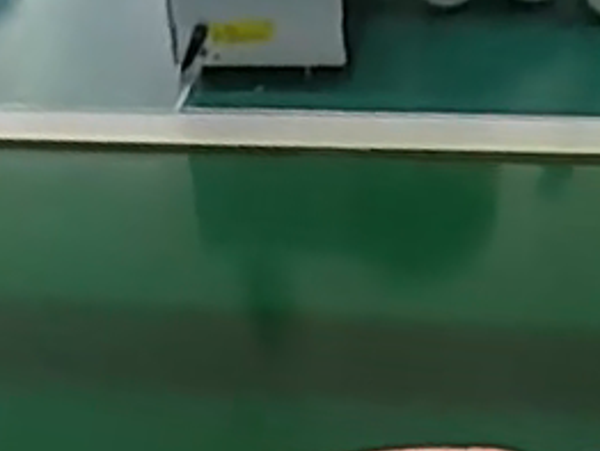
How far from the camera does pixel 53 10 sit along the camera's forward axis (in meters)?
1.673

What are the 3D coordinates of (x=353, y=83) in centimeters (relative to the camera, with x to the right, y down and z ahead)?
(3.7, -9.9, 94.0)

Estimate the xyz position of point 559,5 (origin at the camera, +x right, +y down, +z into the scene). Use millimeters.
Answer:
(190, -160, 993)

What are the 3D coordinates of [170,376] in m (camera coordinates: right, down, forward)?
(-0.160, 0.187, 1.640)

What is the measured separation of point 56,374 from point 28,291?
110mm

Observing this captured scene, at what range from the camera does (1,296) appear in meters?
1.560

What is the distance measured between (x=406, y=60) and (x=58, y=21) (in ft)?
2.608

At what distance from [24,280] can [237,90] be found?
0.693 meters

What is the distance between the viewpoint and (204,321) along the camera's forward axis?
5.336ft

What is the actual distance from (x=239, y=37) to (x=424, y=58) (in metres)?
0.133

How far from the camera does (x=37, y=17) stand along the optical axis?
5.281 ft

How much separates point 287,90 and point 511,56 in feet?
0.523

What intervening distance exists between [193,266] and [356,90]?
0.690 metres

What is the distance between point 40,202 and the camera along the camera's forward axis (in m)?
1.531

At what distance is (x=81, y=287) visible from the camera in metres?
1.581

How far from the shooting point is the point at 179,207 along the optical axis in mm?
1566

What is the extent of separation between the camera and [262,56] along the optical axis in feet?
3.040

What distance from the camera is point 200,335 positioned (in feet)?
5.366
